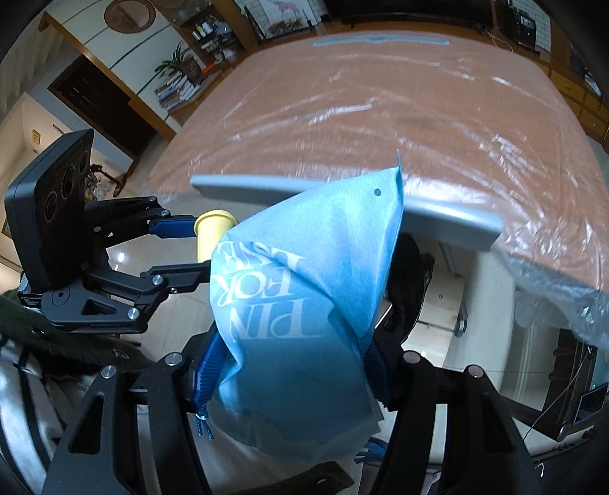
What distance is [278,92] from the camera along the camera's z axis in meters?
0.30

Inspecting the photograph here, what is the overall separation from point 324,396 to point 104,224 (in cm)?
19.7

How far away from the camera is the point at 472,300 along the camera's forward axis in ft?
2.35

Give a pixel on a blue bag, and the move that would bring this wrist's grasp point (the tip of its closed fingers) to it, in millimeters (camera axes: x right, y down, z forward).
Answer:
(305,312), offset (3, -18, -52)

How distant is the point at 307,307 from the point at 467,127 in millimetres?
237

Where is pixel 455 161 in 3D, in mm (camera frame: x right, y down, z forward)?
(140, -84, 155)

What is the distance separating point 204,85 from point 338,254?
2067mm

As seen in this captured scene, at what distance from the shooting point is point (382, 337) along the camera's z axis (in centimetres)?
8.5

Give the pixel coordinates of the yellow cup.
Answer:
(213, 236)

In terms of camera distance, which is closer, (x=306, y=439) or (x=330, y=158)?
(x=306, y=439)

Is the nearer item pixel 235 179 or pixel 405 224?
pixel 405 224

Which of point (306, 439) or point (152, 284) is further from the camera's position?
point (152, 284)

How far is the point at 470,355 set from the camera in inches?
25.40

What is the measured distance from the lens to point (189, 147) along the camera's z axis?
34.0cm

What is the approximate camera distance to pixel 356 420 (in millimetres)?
69

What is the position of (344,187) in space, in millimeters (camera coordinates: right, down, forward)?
(20, -28, 90)

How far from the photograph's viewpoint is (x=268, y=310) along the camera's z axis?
0.263 ft

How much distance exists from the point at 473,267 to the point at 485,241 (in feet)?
2.83

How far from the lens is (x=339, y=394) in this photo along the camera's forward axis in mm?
71
